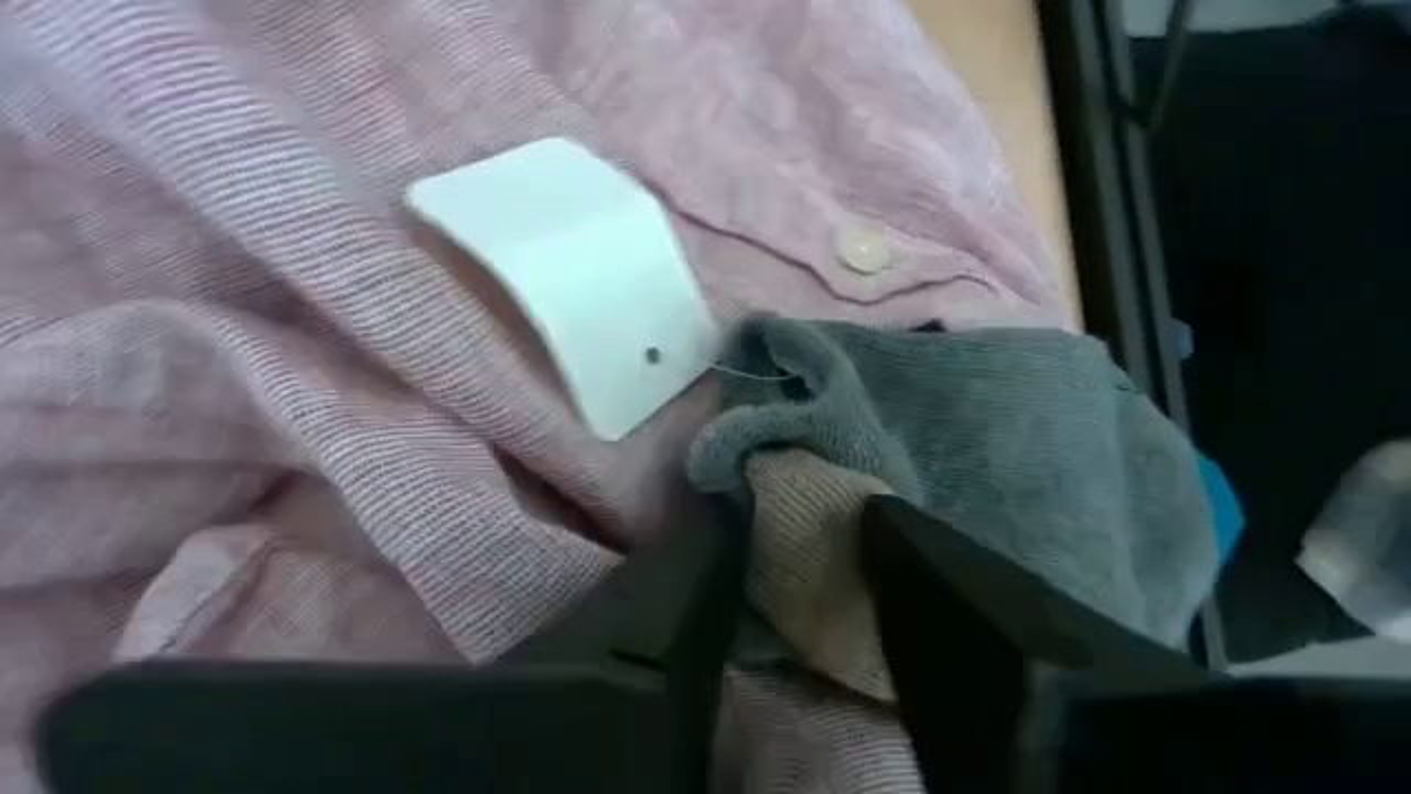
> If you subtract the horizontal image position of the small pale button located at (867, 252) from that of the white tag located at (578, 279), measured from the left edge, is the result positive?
no
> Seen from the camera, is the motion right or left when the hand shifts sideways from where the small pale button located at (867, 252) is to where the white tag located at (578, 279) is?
left
